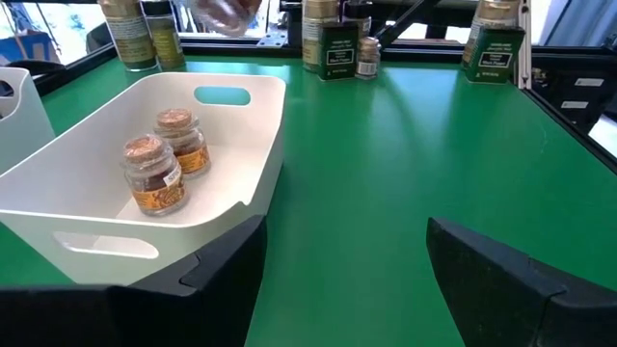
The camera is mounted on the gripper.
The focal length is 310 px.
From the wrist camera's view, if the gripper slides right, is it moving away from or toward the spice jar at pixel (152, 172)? away from
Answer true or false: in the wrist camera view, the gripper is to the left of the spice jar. false
